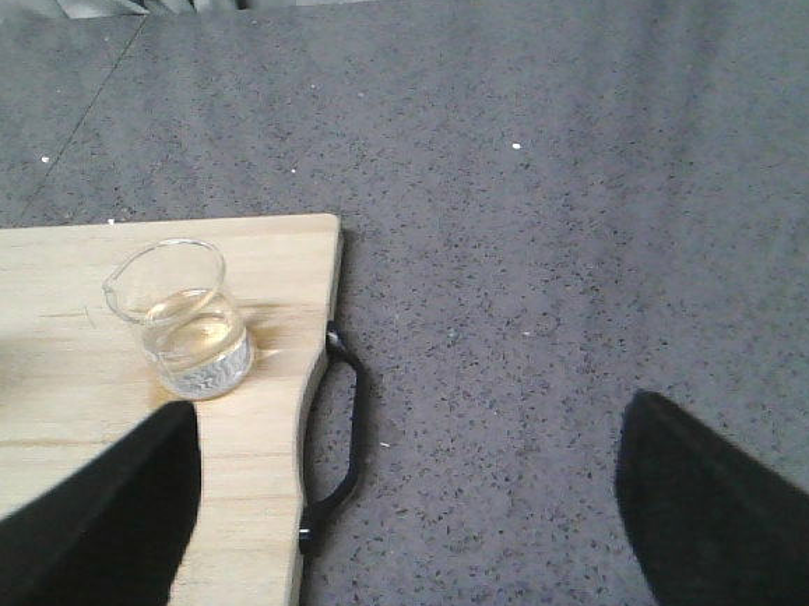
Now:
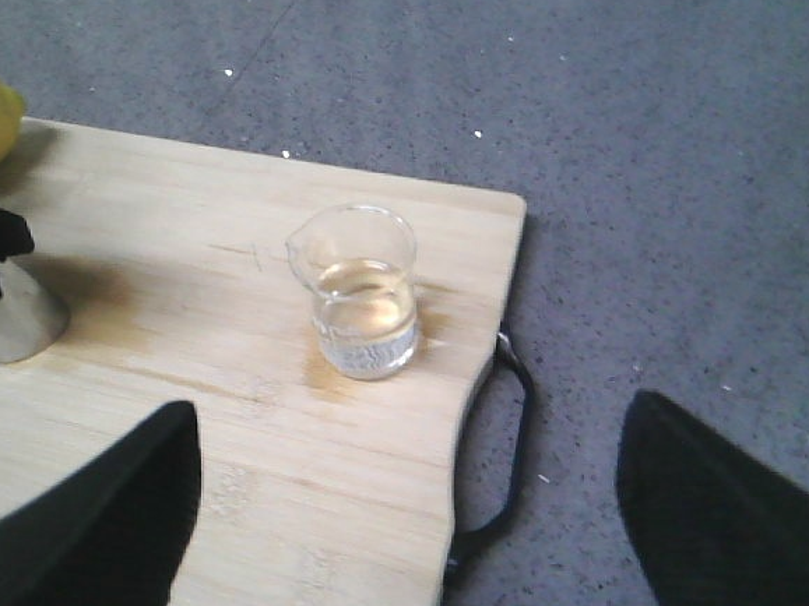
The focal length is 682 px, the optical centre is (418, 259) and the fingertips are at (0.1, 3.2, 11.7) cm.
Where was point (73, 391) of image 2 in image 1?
out of view
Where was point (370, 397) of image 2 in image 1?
[214, 412]
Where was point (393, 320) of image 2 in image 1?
[222, 338]
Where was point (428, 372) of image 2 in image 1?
[265, 378]
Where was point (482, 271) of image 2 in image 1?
[306, 283]
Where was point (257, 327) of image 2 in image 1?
[98, 378]
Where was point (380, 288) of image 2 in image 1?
[207, 315]
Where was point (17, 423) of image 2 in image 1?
out of view
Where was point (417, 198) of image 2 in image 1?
[239, 234]
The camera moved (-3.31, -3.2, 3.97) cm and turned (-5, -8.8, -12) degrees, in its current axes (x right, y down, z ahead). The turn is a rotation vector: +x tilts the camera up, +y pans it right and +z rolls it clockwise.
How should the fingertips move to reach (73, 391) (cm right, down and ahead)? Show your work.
Same point in image 1: out of view, so can't triangulate
Depth ≈ 29.4 cm
Right of the camera ≈ -14.7 cm
Down from the camera ≈ 5.7 cm
Offset = (right, down, depth) - fingertips = (-14.7, 5.7, 29.4) - (0.1, 3.2, 11.7) = (-14.8, 2.5, 17.7) cm
Is that point where the fingertips would close? no
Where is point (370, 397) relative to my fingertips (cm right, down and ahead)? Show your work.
Same point in image 1: (214, 412)
Lens distortion: small
Corrected for the turn = (214, 412) rotated by (5, 8.8, 12) degrees = (305, 314)
Shift in y = 314 - 397 = -83 px
Pixels from centre = 314 - 259 = 55 px
Depth = (focal length × move down - pixels from centre × move ahead) / shift = (682 × (-3.2) - 55 × 3.97) / (-83) = (-2182.4 - 218.35) / (-83) = -2400.75 / (-83) = 28.9 cm
Right of the camera = (x - centre x) × depth / focal length = (370 - 418) × 28.9 / 682 = -2.0 cm
Down from the camera = (y - centre y) × depth / focal length = (397 - 259) × 28.9 / 682 = 5.8 cm
Offset = (right, down, depth) - fingertips = (-2.0, 5.8, 28.9) - (0.1, 3.2, 11.7) = (-2.1, 2.6, 17.2) cm
Is that point where the fingertips would close? no
